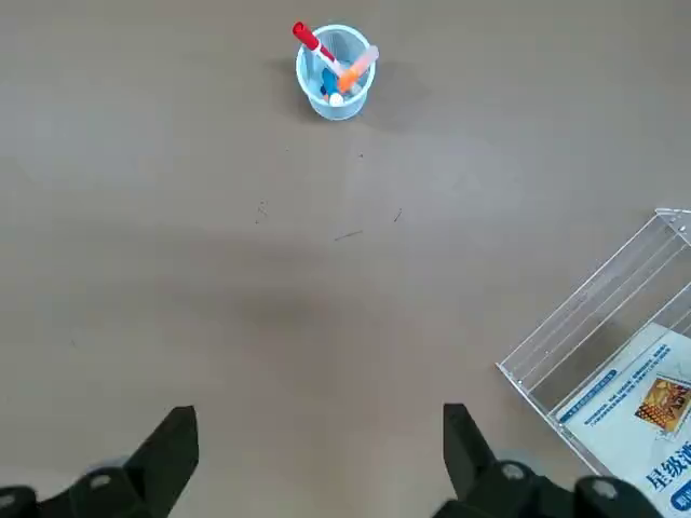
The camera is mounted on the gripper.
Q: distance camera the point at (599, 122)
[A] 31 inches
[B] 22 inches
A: [B]
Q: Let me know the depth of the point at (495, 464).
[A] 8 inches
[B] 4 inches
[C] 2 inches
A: [B]
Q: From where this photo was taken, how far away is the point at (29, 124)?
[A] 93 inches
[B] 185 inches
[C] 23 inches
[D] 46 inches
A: [C]
